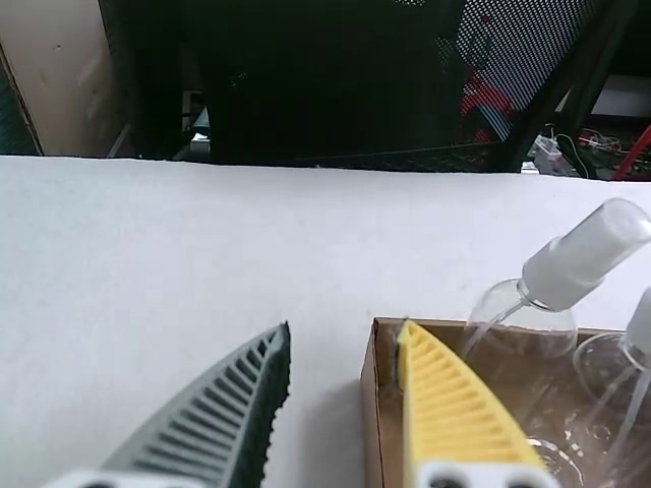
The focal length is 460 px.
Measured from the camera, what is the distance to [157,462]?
0.276 feet

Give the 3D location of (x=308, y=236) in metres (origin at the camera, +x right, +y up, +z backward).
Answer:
(-0.007, 0.002, -0.381)

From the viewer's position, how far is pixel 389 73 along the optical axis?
21.84 inches

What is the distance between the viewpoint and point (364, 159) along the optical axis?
65.2 cm

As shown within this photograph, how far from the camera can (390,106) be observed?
0.591m

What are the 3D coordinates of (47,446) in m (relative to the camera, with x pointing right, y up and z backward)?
(-0.146, -0.113, -0.250)

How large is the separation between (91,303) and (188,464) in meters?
0.270

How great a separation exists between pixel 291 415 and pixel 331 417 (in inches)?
0.92

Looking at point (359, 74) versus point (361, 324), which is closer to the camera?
point (361, 324)

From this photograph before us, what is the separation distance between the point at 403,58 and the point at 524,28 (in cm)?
13.7

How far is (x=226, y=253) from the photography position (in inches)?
14.23

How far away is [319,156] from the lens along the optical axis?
2.130ft

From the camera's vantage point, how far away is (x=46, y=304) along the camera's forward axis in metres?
0.318

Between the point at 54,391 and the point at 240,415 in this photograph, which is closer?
the point at 240,415

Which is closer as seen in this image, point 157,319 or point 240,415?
point 240,415

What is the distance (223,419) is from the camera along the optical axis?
9.5 centimetres

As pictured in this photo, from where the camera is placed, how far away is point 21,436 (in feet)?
0.832

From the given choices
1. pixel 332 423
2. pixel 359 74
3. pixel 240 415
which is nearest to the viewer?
pixel 240 415

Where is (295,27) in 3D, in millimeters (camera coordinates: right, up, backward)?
(-24, 231, -507)

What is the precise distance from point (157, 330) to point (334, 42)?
37.5 cm

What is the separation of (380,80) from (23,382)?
472 millimetres

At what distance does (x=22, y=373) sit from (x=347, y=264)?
225mm

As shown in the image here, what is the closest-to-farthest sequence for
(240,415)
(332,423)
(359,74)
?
(240,415)
(332,423)
(359,74)
